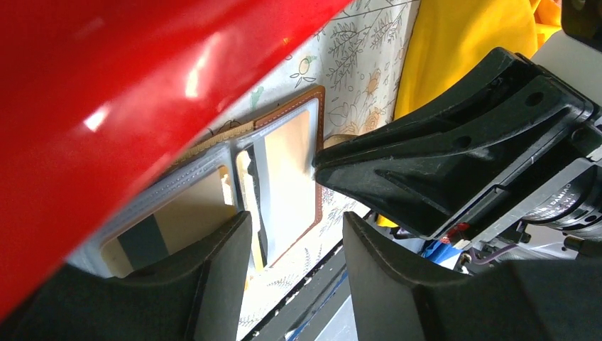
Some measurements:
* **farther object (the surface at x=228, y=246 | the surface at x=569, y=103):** The surface at x=569, y=103.
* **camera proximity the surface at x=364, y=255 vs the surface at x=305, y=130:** The surface at x=364, y=255.
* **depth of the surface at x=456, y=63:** 235 mm.
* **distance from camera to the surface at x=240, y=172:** 143 mm.
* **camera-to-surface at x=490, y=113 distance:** 144 mm.
